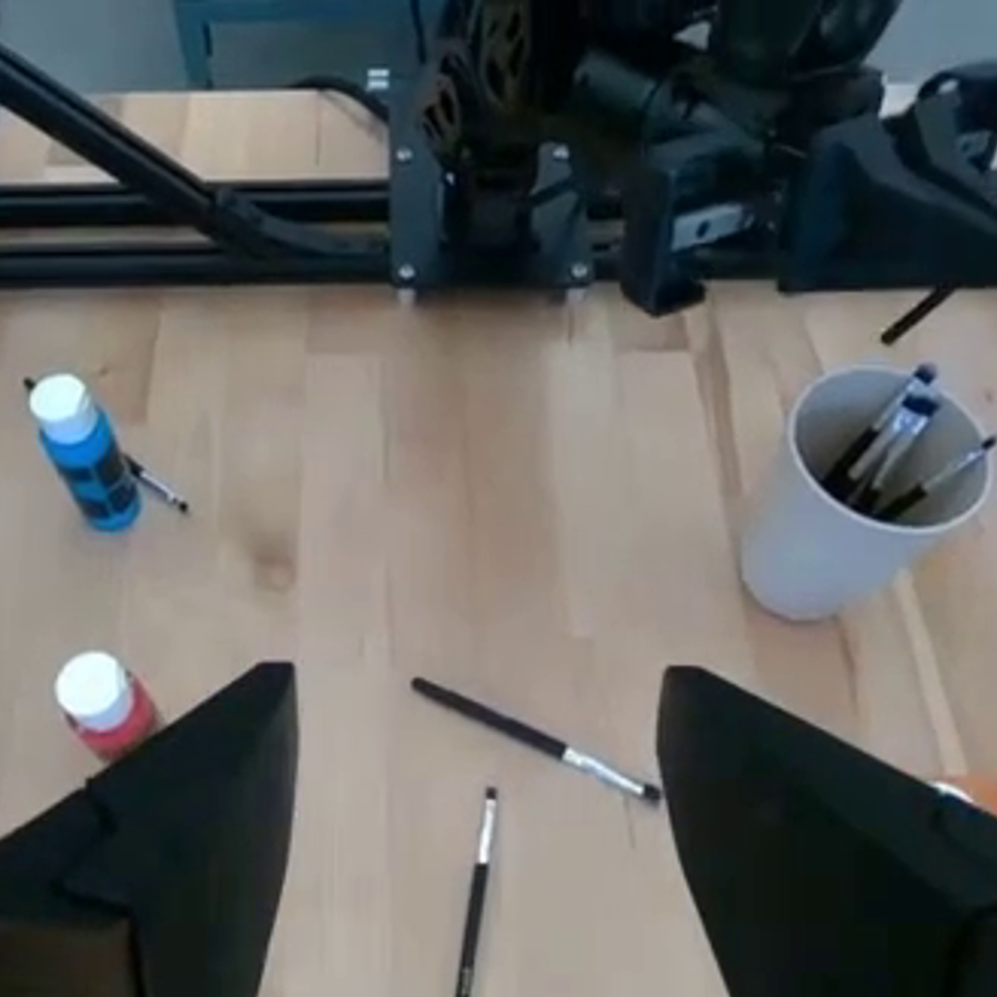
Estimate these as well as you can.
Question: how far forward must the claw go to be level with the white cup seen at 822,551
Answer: 317 millimeters

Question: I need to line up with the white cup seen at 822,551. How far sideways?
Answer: right 181 millimeters

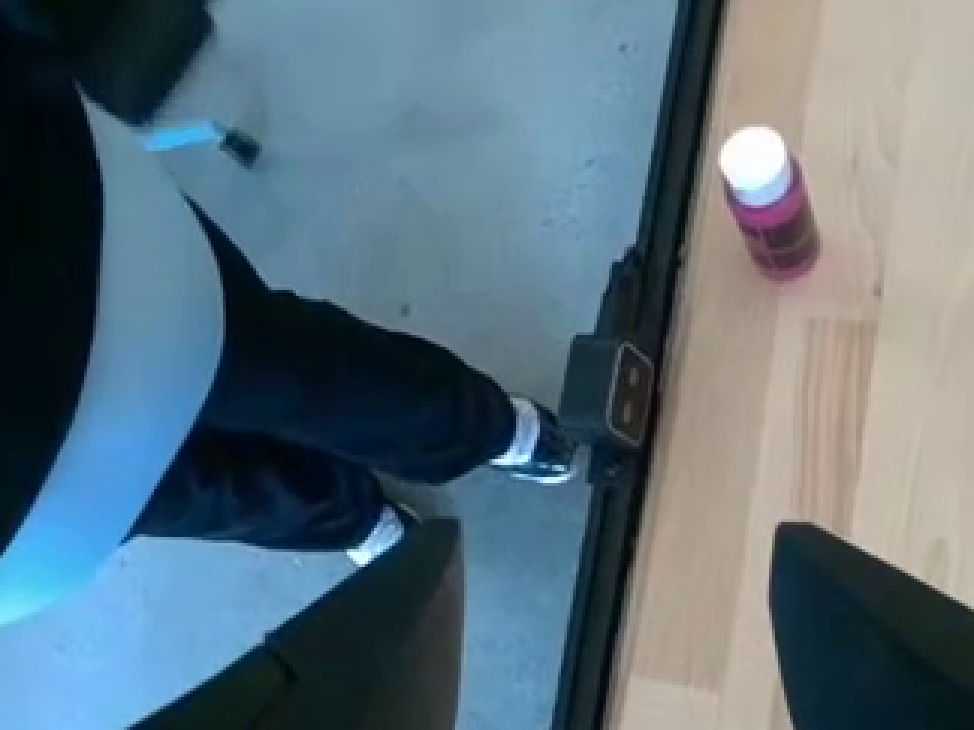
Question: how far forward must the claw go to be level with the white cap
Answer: 308 millimeters

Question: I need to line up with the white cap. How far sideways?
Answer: right 79 millimeters

